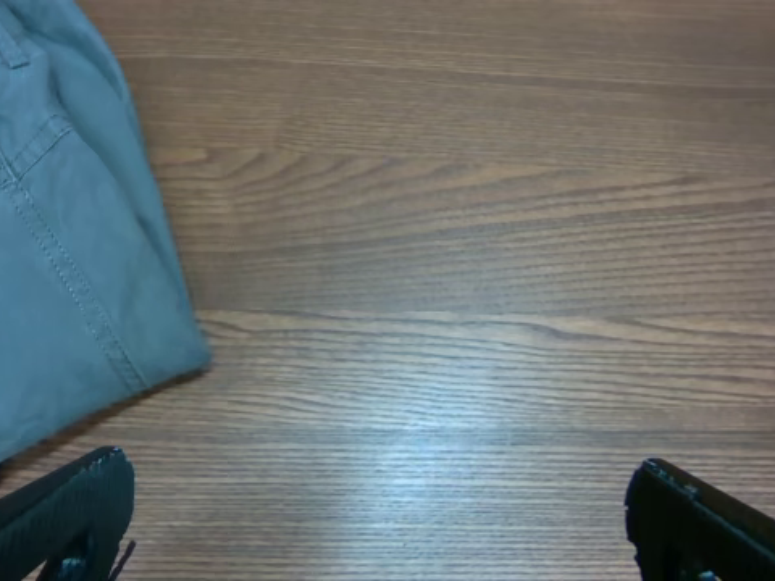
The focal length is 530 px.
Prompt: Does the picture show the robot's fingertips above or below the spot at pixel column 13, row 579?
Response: In the picture, the robot's fingertips are above the spot at pixel column 13, row 579.

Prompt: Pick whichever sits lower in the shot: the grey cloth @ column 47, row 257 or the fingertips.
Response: In the shot, the fingertips appear lower than the grey cloth @ column 47, row 257.

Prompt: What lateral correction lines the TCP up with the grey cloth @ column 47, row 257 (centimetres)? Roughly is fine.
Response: Roughly 16cm left.

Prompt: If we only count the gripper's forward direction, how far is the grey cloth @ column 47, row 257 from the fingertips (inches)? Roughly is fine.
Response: 6in from the fingertips.

